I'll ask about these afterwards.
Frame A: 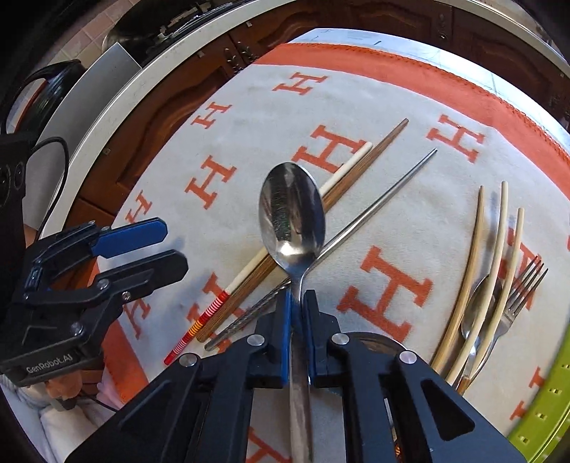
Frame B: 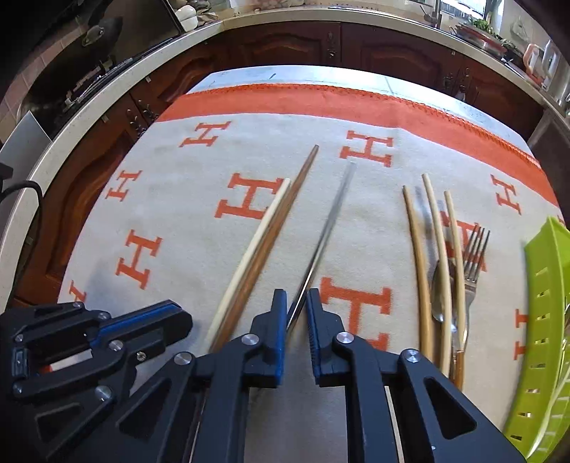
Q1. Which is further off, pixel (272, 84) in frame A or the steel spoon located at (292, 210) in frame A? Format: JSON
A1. {"answer": "pixel (272, 84) in frame A"}

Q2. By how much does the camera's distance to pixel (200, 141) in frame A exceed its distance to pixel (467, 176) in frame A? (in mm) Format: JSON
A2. {"answer_mm": 92}

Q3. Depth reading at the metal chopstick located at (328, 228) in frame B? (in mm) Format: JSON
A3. {"answer_mm": 148}

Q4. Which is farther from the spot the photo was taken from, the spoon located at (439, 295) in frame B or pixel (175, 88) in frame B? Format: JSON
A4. {"answer": "pixel (175, 88) in frame B"}

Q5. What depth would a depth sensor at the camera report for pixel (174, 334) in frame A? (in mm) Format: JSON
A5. {"answer_mm": 149}

